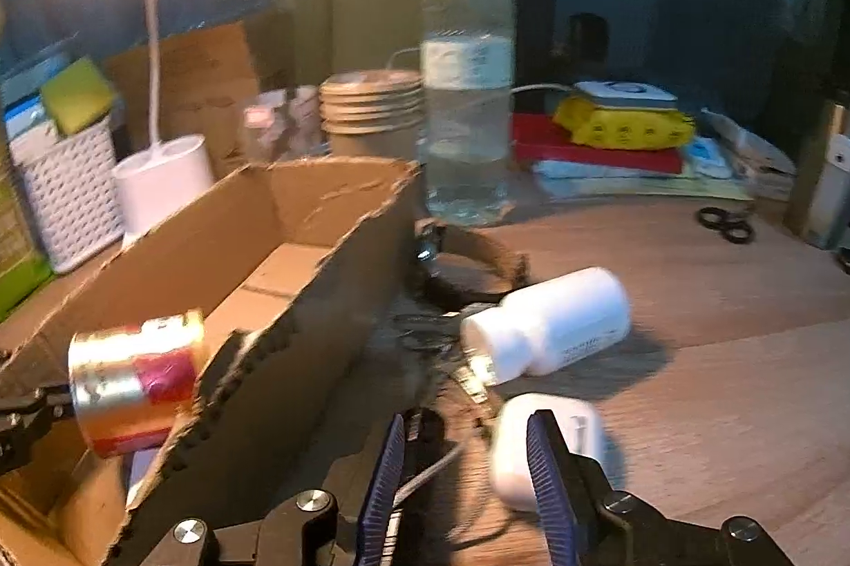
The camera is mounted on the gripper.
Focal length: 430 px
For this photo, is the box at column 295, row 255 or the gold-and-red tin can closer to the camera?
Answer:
gold-and-red tin can
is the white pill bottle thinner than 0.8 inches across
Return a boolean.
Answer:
False
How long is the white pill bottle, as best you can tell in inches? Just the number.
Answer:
3.3
